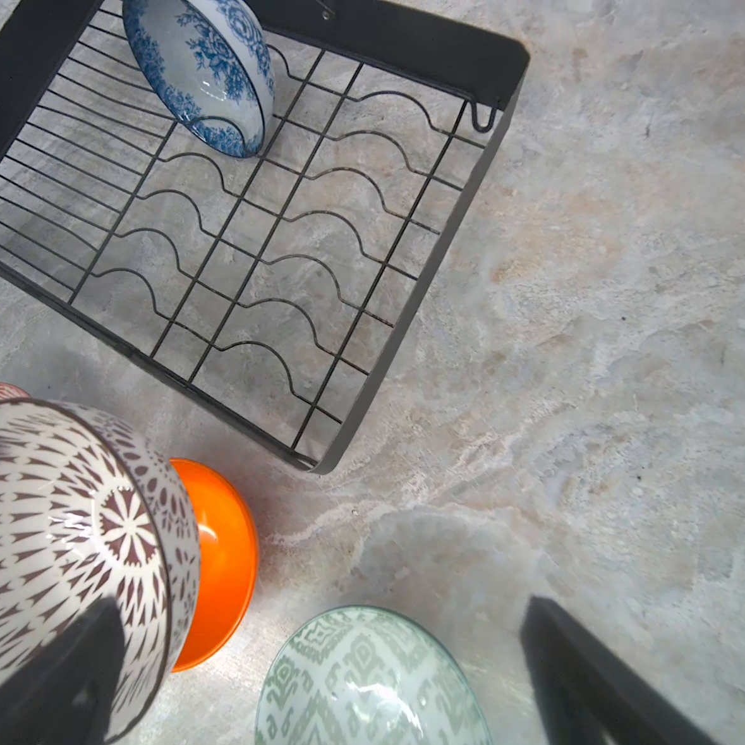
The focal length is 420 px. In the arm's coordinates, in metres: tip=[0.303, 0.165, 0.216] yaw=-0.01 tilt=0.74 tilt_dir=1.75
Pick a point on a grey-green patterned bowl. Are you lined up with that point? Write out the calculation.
Grey-green patterned bowl: pixel (392, 714)
Going straight down, the gripper lands at: (372, 536)
Offset right in the picture ≈ 0.011 m
Offset up in the picture ≈ -0.086 m
Picture right, in the arm's axes = (cos(yaw), sin(yaw)) = (cos(-0.01), sin(-0.01)) = (1.000, -0.010)
Picture up, in the arm's axes = (-sin(yaw), cos(yaw)) = (0.010, 1.000)
Move = offset right · picture right + offset up · picture up = 0.011 · (1.000, -0.010) + (-0.086) · (0.010, 1.000) = (0.010, -0.086) m
Target = tip + move = (0.303, 0.165) + (0.010, -0.086) = (0.313, 0.079) m
Distance to move = √(0.010² + (-0.086)²) = 0.087 m
Lined up (within 0.02 m)? 0.087 ≥ 0.02, so no
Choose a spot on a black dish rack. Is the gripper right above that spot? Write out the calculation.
Black dish rack: pixel (249, 275)
Going straight down, the gripper lands at: (372, 536)
Offset right in the picture ≈ -0.090 m
Offset up in the picture ≈ 0.184 m
Picture right, in the arm's axes = (cos(yaw), sin(yaw)) = (cos(-0.01), sin(-0.01)) = (1.000, -0.010)
Picture up, in the arm's axes = (-sin(yaw), cos(yaw)) = (0.010, 1.000)
Move = offset right · picture right + offset up · picture up = -0.090 · (1.000, -0.010) + 0.184 · (0.010, 1.000) = (-0.088, 0.185) m
Target = tip + move = (0.303, 0.165) + (-0.088, 0.185) = (0.215, 0.350) m
Distance to move = √((-0.088)² + 0.185²) = 0.205 m
Lined up (within 0.02 m)? 0.205 ≥ 0.02, so no
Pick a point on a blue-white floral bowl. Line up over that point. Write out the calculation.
Blue-white floral bowl: pixel (198, 43)
Going straight down, the gripper lands at: (372, 536)
Offset right in the picture ≈ -0.117 m
Offset up in the picture ≈ 0.344 m
Picture right, in the arm's axes = (cos(yaw), sin(yaw)) = (cos(-0.01), sin(-0.01)) = (1.000, -0.010)
Picture up, in the arm's axes = (-sin(yaw), cos(yaw)) = (0.010, 1.000)
Move = offset right · picture right + offset up · picture up = -0.117 · (1.000, -0.010) + 0.344 · (0.010, 1.000) = (-0.114, 0.345) m
Target = tip + move = (0.303, 0.165) + (-0.114, 0.345) = (0.189, 0.510) m
Distance to move = √((-0.114)² + 0.345²) = 0.363 m
Lined up before the move (within 0.02 m)? 0.363 ≥ 0.02, so no
